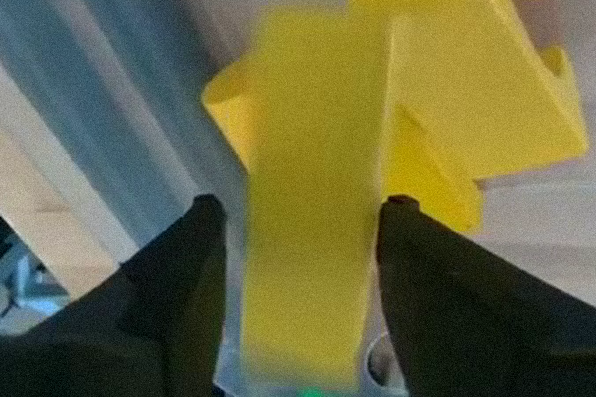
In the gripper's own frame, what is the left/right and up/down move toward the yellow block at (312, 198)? 0.002 m to the right; 0.009 m up.
